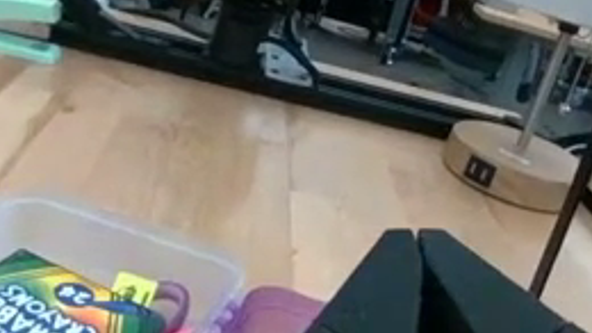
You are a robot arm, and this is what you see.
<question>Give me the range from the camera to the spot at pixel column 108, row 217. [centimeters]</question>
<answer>Somewhere near 39.5 cm.</answer>
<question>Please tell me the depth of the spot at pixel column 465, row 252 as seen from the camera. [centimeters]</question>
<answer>It's about 9.6 cm away.</answer>
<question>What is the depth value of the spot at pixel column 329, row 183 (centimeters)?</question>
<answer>The spot at pixel column 329, row 183 sits about 60.1 cm away.</answer>
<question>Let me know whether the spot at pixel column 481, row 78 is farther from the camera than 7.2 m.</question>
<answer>No</answer>
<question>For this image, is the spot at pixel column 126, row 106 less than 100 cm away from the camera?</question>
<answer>Yes</answer>
